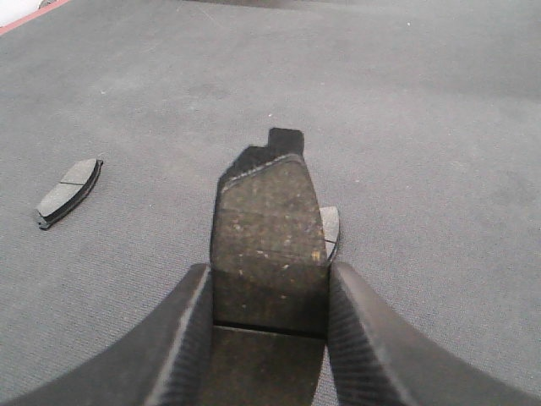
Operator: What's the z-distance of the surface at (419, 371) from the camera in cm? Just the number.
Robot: 6.7
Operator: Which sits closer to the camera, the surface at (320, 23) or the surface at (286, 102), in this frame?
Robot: surface at (286, 102)
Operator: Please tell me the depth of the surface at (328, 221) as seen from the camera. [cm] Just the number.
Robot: 42.3
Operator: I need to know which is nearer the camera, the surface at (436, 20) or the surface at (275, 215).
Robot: surface at (275, 215)
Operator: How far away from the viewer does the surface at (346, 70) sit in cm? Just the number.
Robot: 69.8
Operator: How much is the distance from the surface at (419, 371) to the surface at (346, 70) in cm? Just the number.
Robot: 67.9
